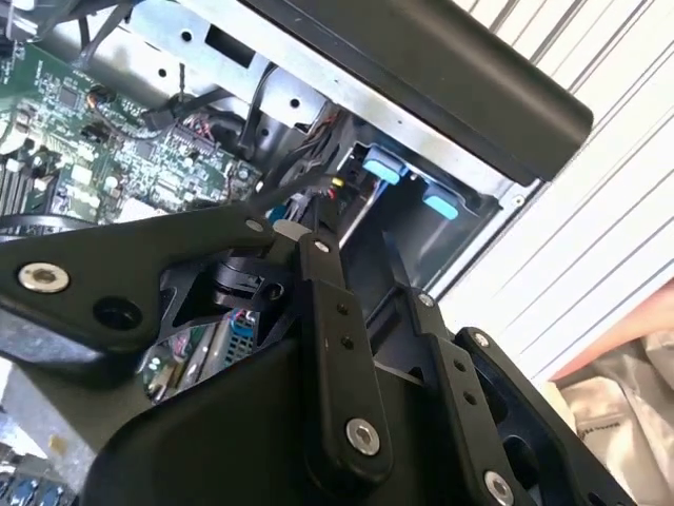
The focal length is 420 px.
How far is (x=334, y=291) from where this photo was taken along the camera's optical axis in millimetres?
94

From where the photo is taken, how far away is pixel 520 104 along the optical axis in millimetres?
155

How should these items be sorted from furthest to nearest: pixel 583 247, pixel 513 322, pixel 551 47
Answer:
pixel 513 322 → pixel 583 247 → pixel 551 47

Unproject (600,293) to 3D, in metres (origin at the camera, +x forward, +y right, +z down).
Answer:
(0.410, 0.263, 0.041)

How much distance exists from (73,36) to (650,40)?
0.403 metres

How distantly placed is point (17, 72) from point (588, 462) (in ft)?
1.231

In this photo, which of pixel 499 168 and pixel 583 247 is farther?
pixel 583 247

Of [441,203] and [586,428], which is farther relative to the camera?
[586,428]

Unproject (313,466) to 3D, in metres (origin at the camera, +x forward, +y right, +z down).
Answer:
(0.061, -0.003, 0.032)

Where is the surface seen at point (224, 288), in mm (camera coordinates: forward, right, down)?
(102, -27, 9)

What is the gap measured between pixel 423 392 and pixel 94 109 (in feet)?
1.023

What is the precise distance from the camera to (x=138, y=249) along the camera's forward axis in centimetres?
8.0

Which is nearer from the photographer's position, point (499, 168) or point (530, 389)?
point (530, 389)

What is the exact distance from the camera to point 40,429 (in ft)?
0.204

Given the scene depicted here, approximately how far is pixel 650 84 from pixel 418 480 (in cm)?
36.4

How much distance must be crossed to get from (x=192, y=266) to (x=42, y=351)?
3.3cm

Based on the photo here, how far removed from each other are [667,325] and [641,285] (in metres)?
0.178

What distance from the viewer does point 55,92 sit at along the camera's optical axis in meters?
0.290

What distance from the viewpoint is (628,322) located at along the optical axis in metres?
0.535

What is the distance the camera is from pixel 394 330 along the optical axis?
11.4 centimetres

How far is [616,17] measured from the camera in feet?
0.936

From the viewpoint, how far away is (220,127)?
0.304 metres

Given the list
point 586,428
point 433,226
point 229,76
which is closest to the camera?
point 229,76
